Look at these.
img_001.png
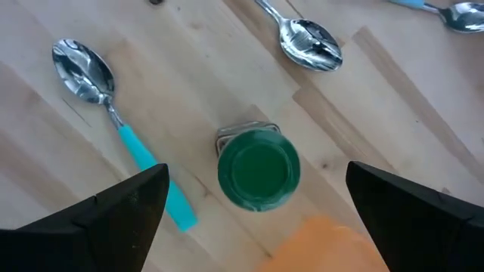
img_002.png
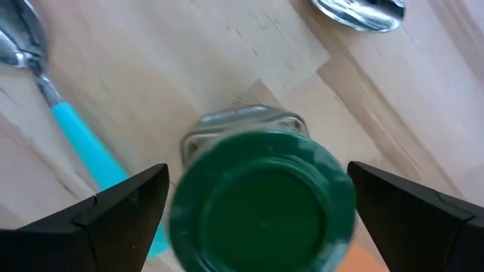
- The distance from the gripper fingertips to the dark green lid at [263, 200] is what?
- 5.1 centimeters.
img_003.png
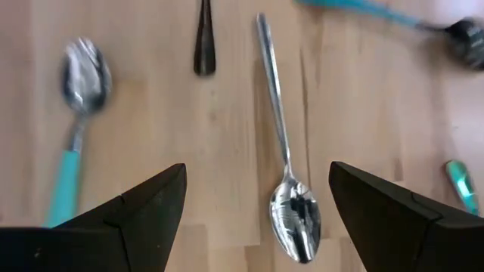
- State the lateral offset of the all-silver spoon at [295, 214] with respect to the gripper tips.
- Right 3.1 centimeters.
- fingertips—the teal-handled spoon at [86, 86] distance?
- 15.9 centimeters.
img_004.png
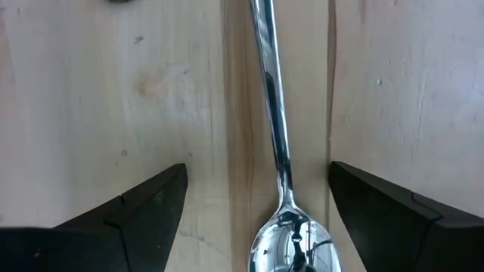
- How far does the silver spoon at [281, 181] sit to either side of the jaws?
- Right 0.7 centimeters.
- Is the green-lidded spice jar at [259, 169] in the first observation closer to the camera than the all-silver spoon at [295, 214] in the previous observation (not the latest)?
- Yes.
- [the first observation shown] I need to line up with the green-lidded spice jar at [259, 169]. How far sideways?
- Left 0.1 centimeters.
